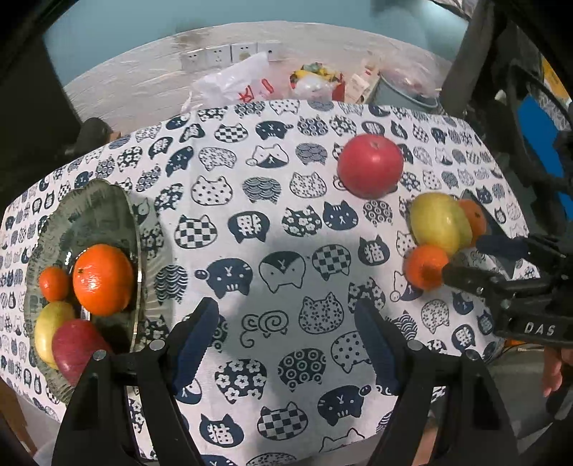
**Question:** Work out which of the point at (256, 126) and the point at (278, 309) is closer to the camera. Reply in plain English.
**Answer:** The point at (278, 309).

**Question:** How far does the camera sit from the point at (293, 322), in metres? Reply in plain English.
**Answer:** 0.178 meters.

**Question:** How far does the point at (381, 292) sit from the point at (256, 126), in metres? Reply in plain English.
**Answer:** 0.243 meters

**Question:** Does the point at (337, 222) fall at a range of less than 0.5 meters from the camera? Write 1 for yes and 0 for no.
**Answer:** 1

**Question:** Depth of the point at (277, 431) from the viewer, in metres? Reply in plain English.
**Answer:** Somewhere near 0.128 meters.

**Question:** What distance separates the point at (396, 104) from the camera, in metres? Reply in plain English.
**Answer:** It's roughly 0.569 meters from the lens.

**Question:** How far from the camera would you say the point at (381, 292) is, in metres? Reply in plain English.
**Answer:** Its depth is about 0.201 meters.

